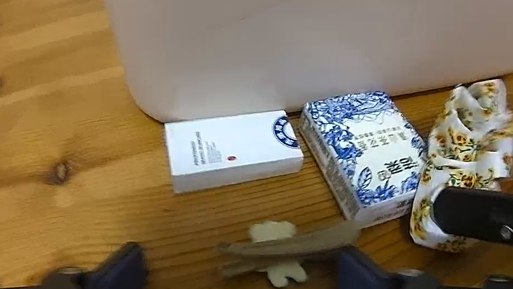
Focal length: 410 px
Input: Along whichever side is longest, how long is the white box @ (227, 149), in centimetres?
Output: 5.8
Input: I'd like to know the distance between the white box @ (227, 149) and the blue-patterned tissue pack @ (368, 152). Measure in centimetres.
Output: 6.2
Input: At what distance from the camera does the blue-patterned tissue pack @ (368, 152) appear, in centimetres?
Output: 17.3
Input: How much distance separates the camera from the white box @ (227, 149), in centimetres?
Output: 18.2
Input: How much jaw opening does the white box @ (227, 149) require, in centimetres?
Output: 3.2
